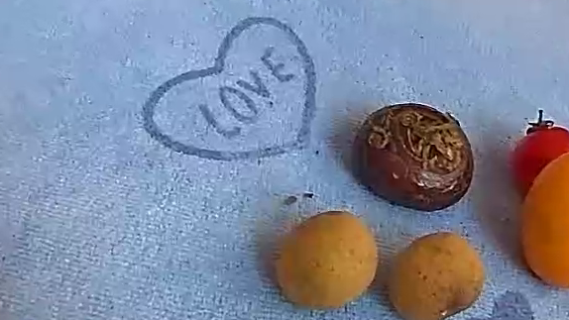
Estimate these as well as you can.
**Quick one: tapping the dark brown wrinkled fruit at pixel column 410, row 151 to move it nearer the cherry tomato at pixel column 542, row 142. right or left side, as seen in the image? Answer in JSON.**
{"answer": "left"}

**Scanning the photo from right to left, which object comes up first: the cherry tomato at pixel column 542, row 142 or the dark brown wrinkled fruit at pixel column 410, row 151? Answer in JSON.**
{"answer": "the cherry tomato"}

